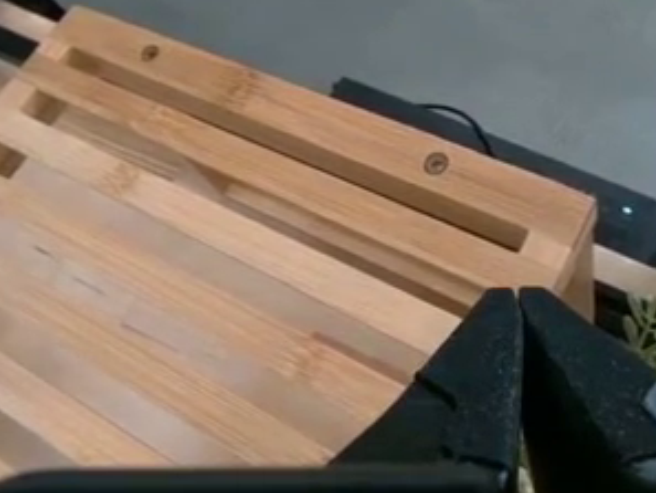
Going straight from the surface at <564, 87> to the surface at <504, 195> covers 126.4 cm.
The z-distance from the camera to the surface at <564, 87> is 138.8 cm.
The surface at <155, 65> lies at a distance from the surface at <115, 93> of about 2.0 cm.
